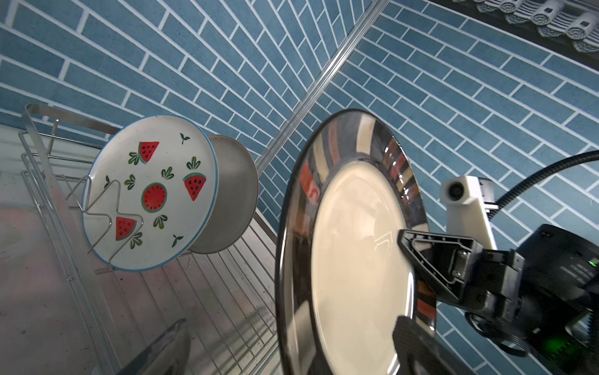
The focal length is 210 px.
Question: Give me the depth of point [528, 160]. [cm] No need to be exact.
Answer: Approximately 52 cm.

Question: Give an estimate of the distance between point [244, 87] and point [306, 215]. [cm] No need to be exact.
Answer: Roughly 61 cm in a straight line.

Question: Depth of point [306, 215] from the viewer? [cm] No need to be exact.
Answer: Roughly 10 cm.

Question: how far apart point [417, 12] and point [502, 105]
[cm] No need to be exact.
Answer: That's roughly 37 cm.

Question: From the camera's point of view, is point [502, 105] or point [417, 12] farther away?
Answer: The farther one is point [417, 12].

